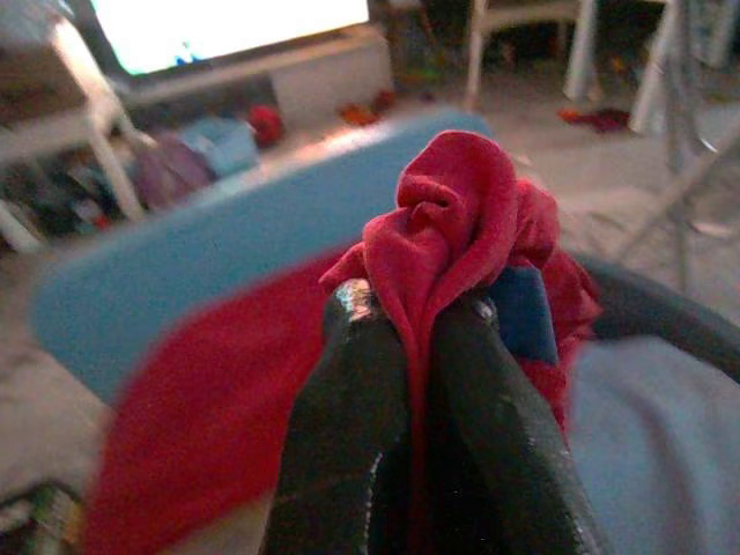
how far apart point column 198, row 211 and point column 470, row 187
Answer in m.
0.280 meters

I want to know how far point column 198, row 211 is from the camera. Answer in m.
0.330 meters

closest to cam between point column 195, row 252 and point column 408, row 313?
point column 408, row 313

